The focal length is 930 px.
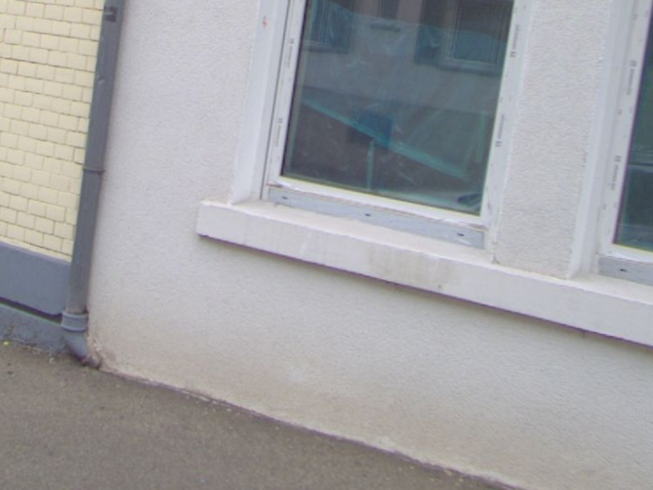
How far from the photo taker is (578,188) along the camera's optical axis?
3.68 m

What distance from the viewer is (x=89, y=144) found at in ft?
15.2

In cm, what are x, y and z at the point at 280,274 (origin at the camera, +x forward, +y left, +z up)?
(420, 22, -13)

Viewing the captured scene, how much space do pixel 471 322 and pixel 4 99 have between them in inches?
107

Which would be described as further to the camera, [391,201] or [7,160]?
[7,160]

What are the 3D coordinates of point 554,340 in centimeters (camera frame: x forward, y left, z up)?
(376, -85, -34)

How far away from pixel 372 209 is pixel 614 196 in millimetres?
1001

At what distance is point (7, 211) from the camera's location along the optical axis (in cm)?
485

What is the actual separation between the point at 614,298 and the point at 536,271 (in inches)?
11.4

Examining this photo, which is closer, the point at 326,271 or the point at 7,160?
the point at 326,271

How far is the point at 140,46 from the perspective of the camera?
175 inches

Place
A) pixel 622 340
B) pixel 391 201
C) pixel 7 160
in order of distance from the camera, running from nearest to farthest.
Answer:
pixel 622 340 < pixel 391 201 < pixel 7 160

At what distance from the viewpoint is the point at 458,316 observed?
3.89 metres

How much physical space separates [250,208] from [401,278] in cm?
84

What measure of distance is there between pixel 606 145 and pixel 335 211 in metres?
1.17

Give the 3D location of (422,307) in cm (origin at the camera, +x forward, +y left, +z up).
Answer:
(394, -38, -24)

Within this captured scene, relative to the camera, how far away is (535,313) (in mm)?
3720

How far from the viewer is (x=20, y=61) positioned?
4.75 m

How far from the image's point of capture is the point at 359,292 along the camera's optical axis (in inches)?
160

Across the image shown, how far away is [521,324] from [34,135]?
264 cm

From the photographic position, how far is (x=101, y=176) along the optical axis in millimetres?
4456

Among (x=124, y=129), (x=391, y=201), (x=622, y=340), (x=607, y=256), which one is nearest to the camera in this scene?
(x=622, y=340)

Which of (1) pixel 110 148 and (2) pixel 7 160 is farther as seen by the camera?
(2) pixel 7 160
